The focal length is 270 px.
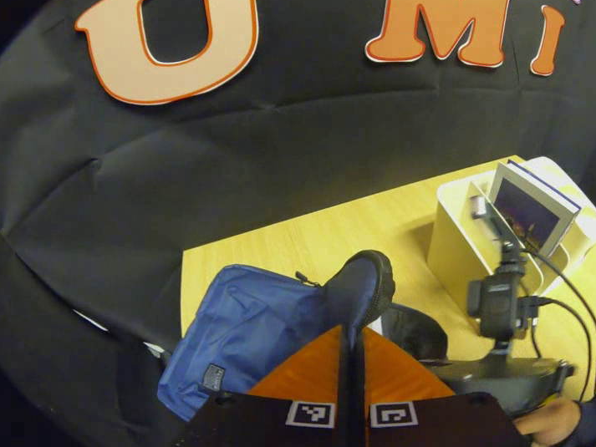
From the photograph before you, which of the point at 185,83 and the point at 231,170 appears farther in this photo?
the point at 231,170

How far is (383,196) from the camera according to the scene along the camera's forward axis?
0.663m

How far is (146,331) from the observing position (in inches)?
24.49

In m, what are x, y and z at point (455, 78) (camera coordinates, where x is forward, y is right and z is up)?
(0.413, 0.317, 0.353)

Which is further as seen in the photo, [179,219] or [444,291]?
[179,219]

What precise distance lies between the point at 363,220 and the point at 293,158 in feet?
0.777

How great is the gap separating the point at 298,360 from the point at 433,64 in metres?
0.557

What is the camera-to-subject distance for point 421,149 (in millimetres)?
579

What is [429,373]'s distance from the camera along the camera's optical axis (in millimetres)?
82

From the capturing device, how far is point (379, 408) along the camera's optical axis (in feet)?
0.201

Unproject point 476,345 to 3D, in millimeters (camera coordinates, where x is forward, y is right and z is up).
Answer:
(340, 296, -245)

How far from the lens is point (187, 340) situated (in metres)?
0.350

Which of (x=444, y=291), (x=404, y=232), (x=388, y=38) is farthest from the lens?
(x=404, y=232)

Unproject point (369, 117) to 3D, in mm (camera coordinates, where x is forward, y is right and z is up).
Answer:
(472, 134, 237)

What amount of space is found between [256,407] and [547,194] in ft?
1.377

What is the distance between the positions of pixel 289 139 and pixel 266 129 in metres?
0.053

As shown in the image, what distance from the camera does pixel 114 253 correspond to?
0.517m

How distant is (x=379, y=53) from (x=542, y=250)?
0.453 metres

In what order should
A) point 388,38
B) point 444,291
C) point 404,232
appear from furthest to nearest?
point 404,232 → point 444,291 → point 388,38

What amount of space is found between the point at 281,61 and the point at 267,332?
1.517 feet

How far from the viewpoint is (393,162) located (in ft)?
1.950

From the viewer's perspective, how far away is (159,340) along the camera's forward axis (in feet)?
2.176

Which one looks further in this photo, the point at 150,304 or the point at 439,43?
the point at 150,304
